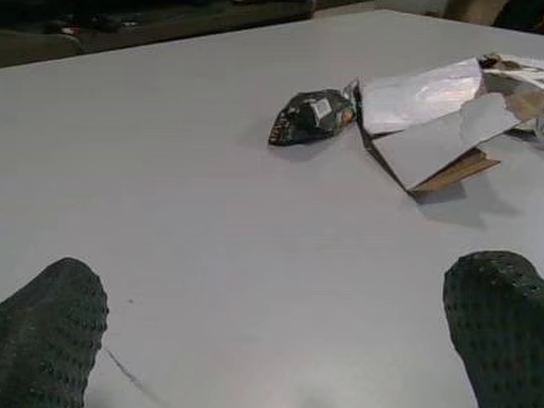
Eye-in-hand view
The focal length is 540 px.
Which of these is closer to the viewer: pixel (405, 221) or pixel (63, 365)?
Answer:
Should be pixel (63, 365).
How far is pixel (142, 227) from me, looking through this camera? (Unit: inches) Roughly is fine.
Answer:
I'd say 11 inches.
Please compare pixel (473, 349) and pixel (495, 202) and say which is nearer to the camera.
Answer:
Pretty sure it's pixel (473, 349).
